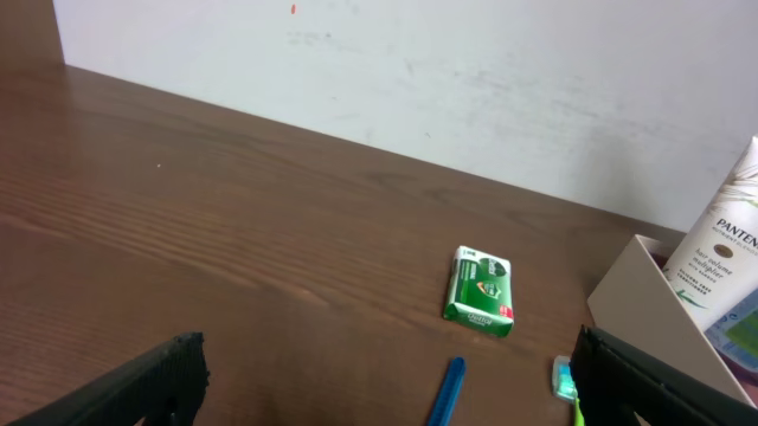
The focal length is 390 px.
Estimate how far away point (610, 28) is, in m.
0.495
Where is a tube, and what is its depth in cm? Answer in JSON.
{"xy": [712, 265], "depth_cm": 29.4}
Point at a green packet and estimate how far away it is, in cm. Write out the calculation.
Pixel: (477, 305)
Opposite edges: (450, 282), (510, 300)
Span in pixels = sqrt((510 - 450)**2 + (300 - 282)**2) = 63 px
Physical span ~ 5.5 cm
Depth = focal length * physical span / span in pixels = 390 * 5.5 / 63 = 34.0 cm
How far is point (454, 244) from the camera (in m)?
0.444
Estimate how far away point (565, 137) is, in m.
0.576
